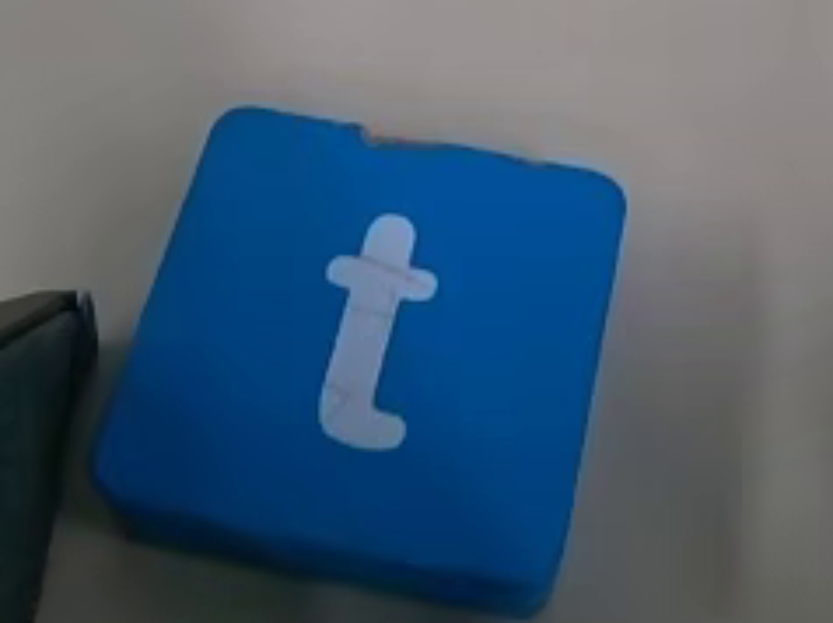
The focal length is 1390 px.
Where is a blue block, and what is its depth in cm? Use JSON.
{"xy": [358, 383], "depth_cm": 9.3}
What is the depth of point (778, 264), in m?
0.112
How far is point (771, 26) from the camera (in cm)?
12.4
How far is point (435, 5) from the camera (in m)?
0.124
